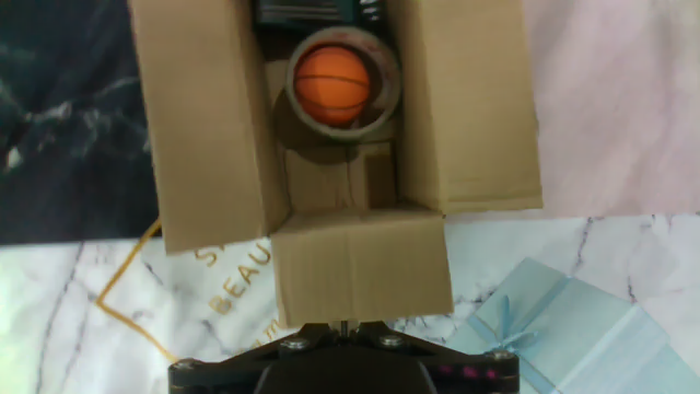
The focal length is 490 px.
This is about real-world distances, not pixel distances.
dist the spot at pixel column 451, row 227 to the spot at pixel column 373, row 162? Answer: 92 millimetres
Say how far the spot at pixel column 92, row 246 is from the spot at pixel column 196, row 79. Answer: 227 millimetres
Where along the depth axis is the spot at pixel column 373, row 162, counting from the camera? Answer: 425 millimetres
